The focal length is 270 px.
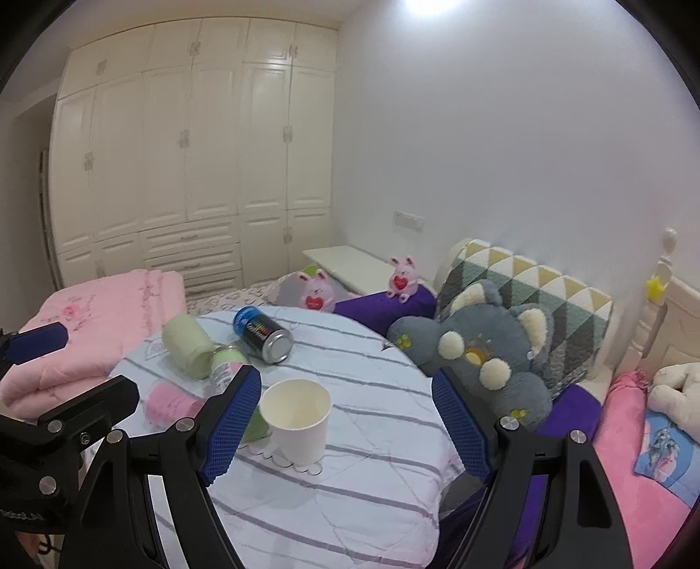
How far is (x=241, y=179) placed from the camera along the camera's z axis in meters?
1.699

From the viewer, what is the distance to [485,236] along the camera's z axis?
1.025 meters

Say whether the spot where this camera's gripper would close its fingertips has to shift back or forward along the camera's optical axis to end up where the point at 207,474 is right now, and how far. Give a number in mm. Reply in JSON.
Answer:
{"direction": "back", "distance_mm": 72}

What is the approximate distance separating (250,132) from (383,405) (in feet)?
6.405

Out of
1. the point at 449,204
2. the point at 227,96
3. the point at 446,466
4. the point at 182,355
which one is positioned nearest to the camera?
the point at 446,466

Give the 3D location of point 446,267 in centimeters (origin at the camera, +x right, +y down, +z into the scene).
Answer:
(40.1, -12.9, 102.3)

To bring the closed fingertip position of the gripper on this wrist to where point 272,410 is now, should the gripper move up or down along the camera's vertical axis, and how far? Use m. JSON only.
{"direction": "down", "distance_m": 0.079}

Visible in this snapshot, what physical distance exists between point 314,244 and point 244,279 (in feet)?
2.134

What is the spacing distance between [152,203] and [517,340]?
2122 mm

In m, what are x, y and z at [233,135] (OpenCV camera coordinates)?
(-0.786, -1.151, 1.529)

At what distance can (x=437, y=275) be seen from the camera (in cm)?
105.8

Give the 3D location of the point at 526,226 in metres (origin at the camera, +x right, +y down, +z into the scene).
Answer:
(0.698, -0.281, 0.843)

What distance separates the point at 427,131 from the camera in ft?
3.726

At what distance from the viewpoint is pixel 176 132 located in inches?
51.28

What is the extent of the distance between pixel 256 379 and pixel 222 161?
1.955 metres

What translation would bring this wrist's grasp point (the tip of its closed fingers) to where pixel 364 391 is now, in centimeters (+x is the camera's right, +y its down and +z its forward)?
(2.6, 9.7, 24.7)

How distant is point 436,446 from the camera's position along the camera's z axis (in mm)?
289

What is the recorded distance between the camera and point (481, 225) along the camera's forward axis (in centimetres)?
102.8

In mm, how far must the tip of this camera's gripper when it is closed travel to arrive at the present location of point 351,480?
197

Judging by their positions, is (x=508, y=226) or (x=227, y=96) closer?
(x=508, y=226)

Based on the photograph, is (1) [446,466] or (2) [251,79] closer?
(1) [446,466]

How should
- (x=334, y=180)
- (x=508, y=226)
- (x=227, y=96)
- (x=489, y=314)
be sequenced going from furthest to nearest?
(x=334, y=180), (x=227, y=96), (x=508, y=226), (x=489, y=314)

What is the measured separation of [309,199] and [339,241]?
1.372ft

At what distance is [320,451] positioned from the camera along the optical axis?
0.847ft

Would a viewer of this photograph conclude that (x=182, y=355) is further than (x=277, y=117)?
No

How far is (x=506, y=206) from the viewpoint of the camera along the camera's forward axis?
2.947ft

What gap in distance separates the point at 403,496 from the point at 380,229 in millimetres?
1576
